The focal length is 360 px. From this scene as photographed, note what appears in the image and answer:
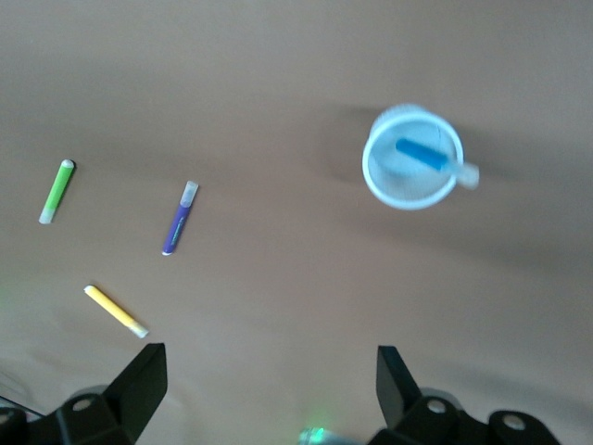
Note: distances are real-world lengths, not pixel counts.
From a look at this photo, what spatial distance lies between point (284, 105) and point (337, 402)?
50.2 cm

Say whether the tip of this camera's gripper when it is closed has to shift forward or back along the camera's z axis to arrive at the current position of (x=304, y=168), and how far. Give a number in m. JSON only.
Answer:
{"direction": "forward", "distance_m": 0.294}

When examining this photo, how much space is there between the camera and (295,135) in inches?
17.45

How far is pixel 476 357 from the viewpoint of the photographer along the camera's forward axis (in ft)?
1.722

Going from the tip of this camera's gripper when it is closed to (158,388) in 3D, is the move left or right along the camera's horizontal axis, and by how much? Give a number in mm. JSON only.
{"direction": "left", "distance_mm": 45}

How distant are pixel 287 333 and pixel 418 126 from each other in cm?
37.0

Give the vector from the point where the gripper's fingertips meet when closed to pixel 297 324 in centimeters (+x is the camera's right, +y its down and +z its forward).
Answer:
(1.0, 9.9, 40.3)

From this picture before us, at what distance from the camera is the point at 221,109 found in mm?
448

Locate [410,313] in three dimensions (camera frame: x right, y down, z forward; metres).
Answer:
(0.161, 0.130, 0.517)

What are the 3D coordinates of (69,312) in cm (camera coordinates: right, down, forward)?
(-43.3, 16.8, 67.2)

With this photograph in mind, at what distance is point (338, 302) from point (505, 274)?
22.7cm

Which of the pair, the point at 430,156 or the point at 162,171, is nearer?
the point at 430,156

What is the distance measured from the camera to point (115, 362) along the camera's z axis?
27.78 inches

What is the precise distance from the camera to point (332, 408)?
63.2 cm

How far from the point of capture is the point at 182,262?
565mm

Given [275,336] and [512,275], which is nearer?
[512,275]

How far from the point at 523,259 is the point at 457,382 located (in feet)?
0.752

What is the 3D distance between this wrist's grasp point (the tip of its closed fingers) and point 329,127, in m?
0.323

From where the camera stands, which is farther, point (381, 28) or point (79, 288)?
point (79, 288)

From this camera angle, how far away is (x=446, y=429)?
95mm

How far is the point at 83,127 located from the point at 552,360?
0.737 metres

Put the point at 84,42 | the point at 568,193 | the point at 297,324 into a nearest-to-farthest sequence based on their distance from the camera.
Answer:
1. the point at 568,193
2. the point at 84,42
3. the point at 297,324

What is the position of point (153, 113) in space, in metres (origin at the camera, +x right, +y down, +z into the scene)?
(-0.191, -0.145, 0.469)

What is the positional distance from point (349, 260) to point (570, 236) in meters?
0.268

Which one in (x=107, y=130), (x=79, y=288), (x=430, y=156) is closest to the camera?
(x=430, y=156)

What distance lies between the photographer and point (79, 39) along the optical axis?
0.448 m

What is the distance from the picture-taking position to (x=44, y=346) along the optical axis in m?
0.733
